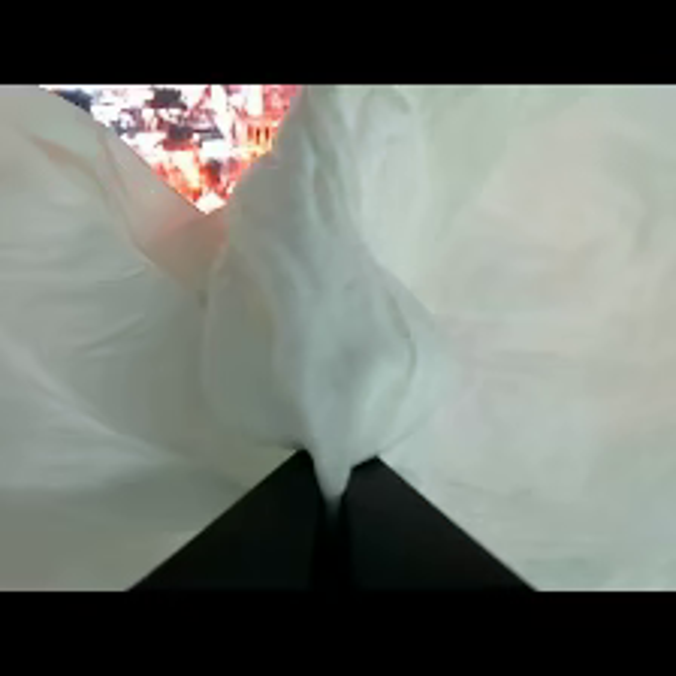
How far is point (433, 535) from where the picture was taken, in millimetres? No need to be exact.
=> 126
How far from the camera would you say point (411, 565) is, in millimetres? No need to be exact.
=> 119
I'm wondering how far point (405, 520) is from point (411, 565). Answer in millimetres. No need to be exact.
=> 13
How far is point (405, 520) from where the picture was taken, in millimetres? No need to be exact.
=> 131
